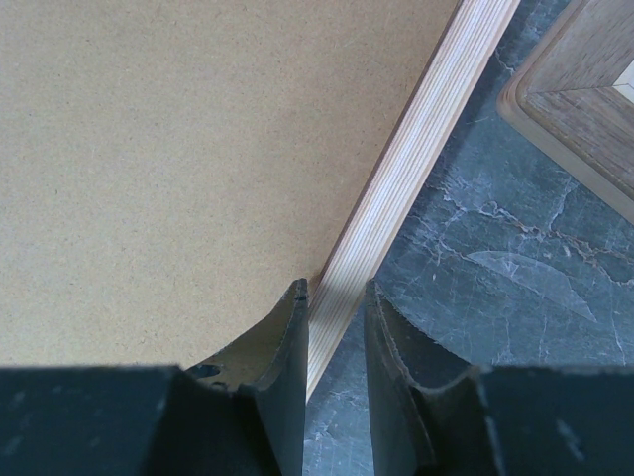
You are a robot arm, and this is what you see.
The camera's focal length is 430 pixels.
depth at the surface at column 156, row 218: 6 inches.
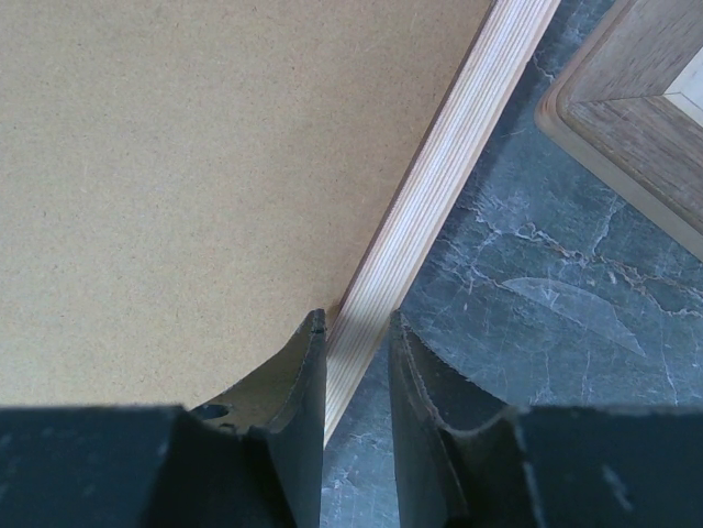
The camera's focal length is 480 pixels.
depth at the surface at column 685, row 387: 6 inches.
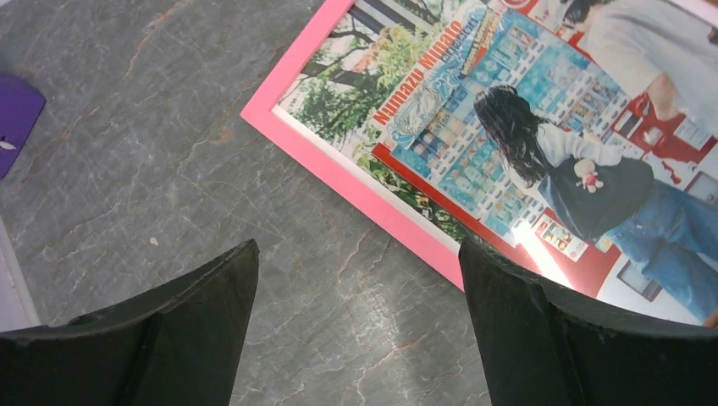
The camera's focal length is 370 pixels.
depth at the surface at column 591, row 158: 12 inches.
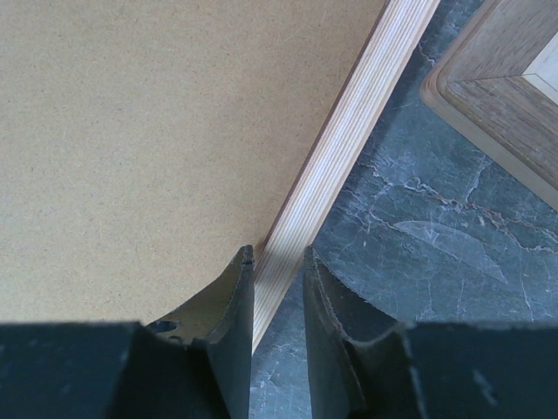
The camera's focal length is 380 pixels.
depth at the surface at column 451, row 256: 6 inches.
